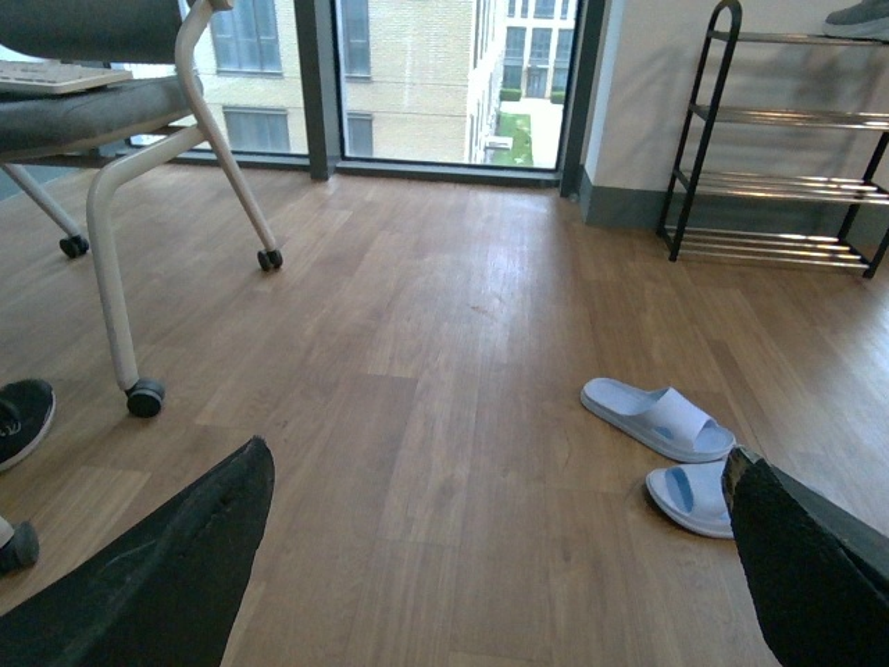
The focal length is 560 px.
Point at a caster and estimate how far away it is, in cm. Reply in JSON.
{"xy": [146, 395], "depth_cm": 81.6}
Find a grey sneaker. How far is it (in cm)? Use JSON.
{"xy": [29, 399], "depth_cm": 82.2}
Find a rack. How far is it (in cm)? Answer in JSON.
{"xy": [792, 249], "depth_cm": 141.4}
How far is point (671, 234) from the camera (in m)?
1.475
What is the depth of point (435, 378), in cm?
92.5
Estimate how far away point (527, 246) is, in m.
1.399
